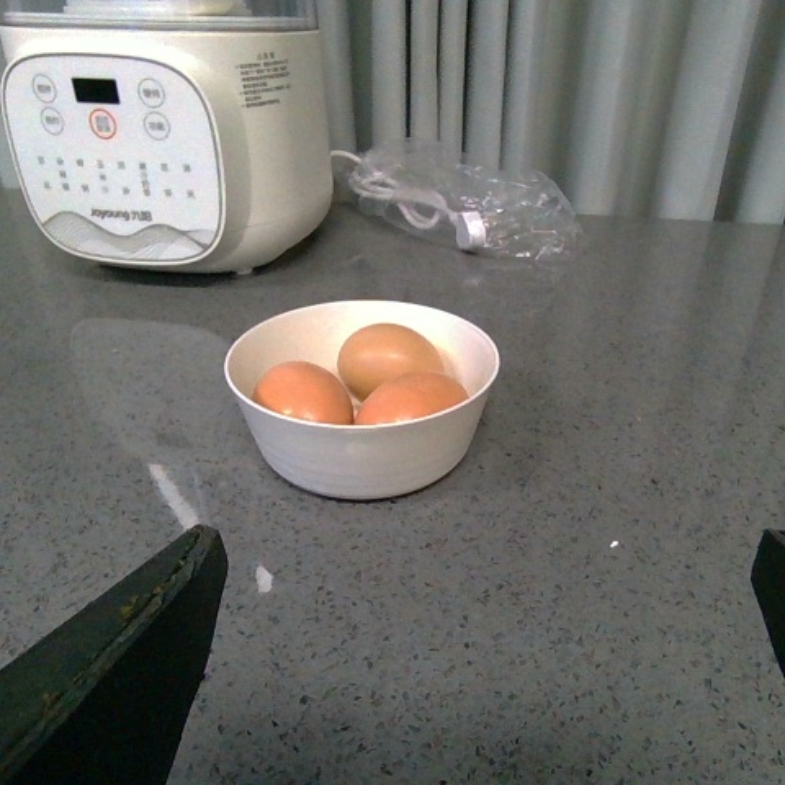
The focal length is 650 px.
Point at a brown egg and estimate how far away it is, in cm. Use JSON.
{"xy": [298, 388], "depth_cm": 27.1}
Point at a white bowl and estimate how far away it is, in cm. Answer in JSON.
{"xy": [342, 462], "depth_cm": 24.9}
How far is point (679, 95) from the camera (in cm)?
63.5
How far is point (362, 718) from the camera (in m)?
0.191
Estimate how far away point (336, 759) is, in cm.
18.1
